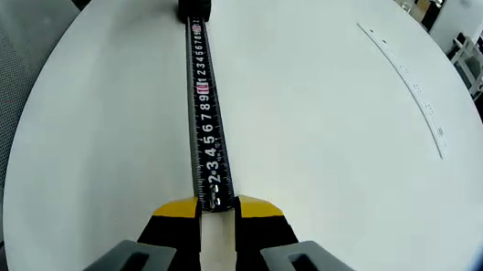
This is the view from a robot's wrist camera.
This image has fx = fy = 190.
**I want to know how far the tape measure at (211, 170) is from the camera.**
12.6 centimetres

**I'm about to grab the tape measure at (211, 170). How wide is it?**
2.4 centimetres

